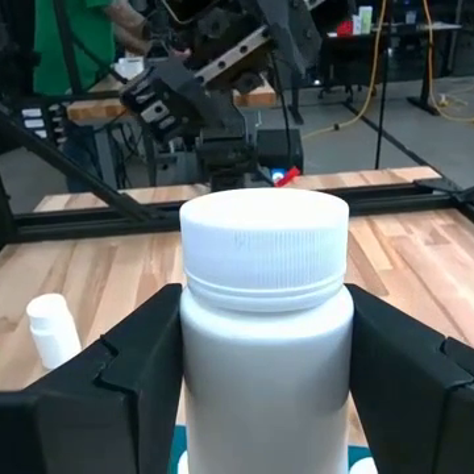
What would you say the width of the white ribbed cap at 265,235 is in inches? Number only.
1.2
